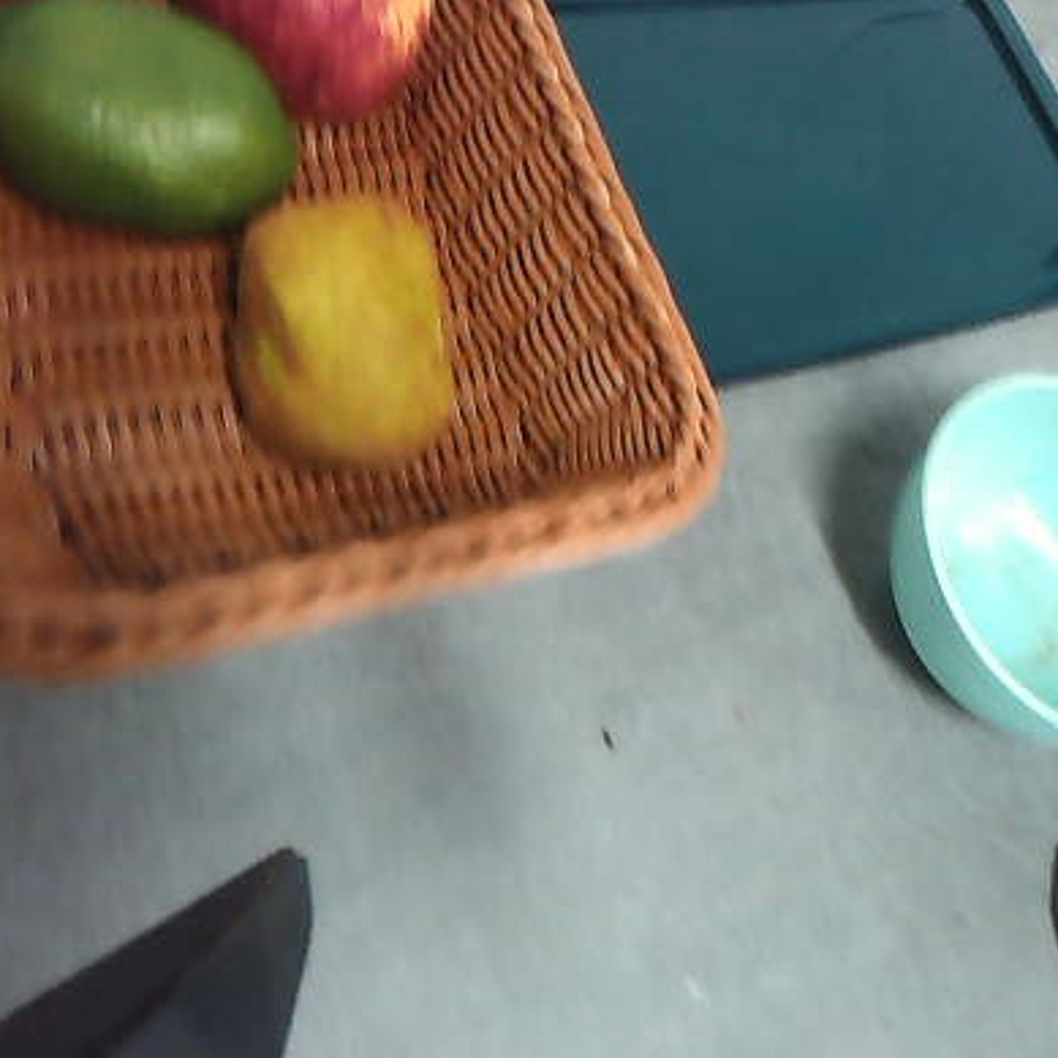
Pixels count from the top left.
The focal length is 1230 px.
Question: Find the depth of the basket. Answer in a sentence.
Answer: The basket is at a depth of 34.6 cm.

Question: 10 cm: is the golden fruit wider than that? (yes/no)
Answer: no

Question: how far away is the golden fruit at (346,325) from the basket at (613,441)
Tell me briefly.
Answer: Straight-line distance, the basket to the golden fruit: 7.9 cm.

